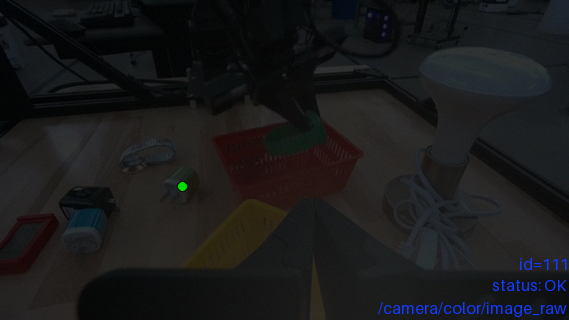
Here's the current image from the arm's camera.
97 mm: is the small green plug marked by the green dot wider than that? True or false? False.
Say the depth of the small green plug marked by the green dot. Approx. 331 mm.
